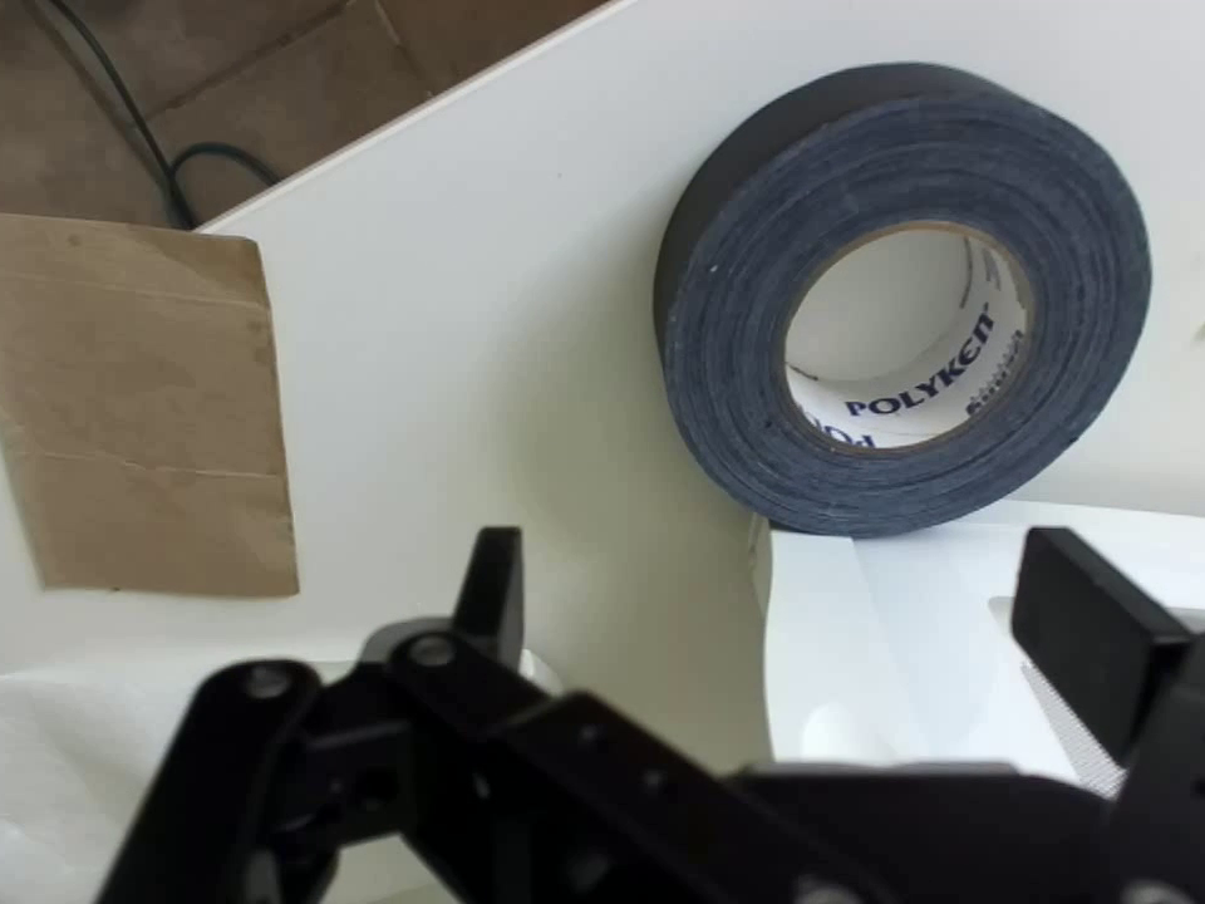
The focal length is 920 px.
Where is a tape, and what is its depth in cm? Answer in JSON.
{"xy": [903, 148], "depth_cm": 26.0}
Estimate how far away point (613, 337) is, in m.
0.343
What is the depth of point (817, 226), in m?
0.272
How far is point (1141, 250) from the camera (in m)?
0.280
